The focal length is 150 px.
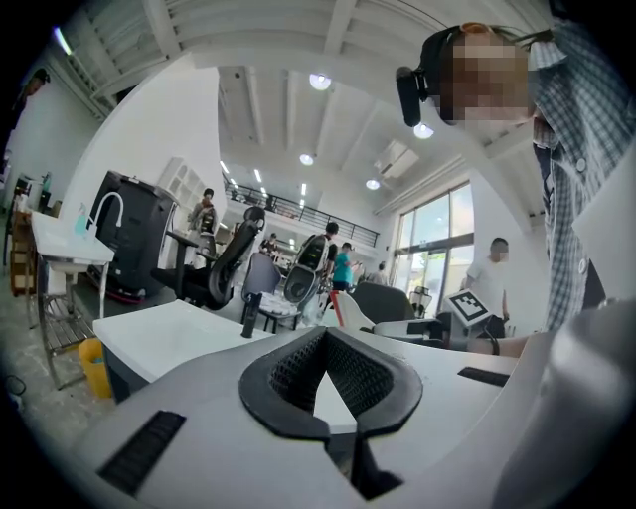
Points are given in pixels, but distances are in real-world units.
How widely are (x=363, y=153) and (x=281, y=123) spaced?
3159mm

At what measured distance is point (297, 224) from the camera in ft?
18.872

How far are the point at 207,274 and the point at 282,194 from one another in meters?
5.890

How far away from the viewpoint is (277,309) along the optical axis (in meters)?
1.062

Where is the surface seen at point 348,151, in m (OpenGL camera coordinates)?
(0.978, 3.795, -4.954)

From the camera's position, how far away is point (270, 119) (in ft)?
13.719

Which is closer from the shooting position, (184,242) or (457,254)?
(184,242)

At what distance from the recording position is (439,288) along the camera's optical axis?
3.288m

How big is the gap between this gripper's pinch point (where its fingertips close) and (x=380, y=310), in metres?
0.815

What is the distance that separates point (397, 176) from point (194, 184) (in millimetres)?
5949

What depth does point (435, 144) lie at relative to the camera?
10.561 feet

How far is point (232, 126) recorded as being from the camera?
13.820ft

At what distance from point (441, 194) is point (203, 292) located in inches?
235.29

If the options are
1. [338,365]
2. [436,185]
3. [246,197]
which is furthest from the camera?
[246,197]

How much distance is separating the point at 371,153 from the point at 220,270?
5749 mm

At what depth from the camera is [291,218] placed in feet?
19.607

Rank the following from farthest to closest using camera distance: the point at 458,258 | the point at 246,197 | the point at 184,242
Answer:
the point at 246,197 > the point at 458,258 > the point at 184,242

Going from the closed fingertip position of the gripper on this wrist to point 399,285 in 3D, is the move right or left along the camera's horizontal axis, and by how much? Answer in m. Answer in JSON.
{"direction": "right", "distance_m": 2.596}

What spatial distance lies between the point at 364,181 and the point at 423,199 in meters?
2.584

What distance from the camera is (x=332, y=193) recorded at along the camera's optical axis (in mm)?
6165

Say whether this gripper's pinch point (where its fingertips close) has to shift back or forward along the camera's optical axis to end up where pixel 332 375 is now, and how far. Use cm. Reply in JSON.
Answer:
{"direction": "back", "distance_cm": 2.3}

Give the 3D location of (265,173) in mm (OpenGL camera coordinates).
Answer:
(-2340, 3325, -5631)

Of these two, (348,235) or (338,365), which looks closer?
(338,365)

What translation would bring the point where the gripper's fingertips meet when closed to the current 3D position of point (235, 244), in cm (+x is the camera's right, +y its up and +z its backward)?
(-58.2, 11.3, -80.1)

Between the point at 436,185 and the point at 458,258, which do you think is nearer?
the point at 458,258

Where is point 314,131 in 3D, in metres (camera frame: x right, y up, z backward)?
(-0.272, 4.394, -4.571)

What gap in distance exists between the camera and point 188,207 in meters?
2.335
